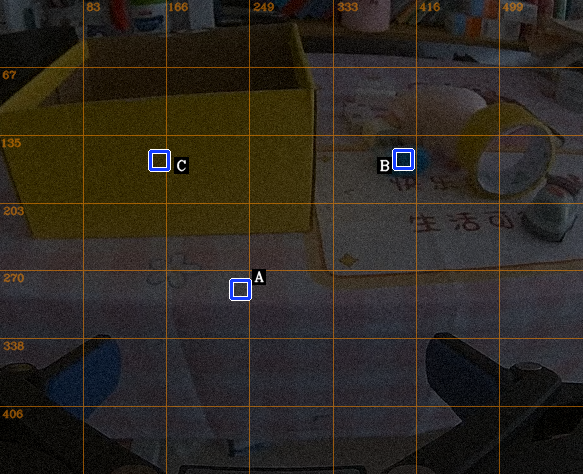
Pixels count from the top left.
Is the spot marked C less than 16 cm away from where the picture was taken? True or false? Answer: false
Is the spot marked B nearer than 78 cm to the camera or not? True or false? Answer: true
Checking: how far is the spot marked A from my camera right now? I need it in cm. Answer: 32.1 cm
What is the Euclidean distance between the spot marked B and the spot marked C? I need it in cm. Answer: 22.8 cm
